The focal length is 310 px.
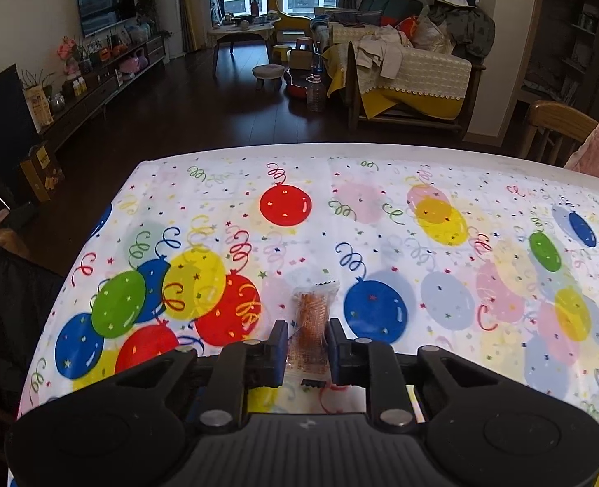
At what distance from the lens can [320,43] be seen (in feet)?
7.813

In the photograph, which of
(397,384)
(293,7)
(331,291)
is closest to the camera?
(397,384)

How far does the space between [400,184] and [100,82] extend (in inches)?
112.26

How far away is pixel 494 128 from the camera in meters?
1.748

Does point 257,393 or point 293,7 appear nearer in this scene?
point 257,393

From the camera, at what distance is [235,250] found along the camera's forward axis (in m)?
0.212

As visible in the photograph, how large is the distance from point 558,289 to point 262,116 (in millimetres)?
2038

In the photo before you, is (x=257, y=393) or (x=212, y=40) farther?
(x=212, y=40)

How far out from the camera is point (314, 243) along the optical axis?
21.6cm

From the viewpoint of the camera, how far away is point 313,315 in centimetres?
16.7

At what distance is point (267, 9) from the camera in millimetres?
3262

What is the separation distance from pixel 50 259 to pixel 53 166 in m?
0.734

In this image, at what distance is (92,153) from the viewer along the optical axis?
68.09 inches

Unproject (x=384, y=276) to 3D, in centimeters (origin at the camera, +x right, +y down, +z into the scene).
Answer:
(5.6, 2.2, 19.7)

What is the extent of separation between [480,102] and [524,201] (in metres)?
1.869

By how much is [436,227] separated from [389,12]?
10.065ft

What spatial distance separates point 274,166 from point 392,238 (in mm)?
128

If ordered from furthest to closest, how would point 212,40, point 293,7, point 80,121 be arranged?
point 293,7, point 212,40, point 80,121

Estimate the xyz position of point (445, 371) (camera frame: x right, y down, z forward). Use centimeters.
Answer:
(4.2, 3.6, 7.6)

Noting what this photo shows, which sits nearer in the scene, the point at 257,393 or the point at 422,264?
the point at 257,393

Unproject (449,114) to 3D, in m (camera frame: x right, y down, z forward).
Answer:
(0.906, -0.798, 1.609)

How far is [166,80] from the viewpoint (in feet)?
8.823

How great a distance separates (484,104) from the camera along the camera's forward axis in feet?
5.317
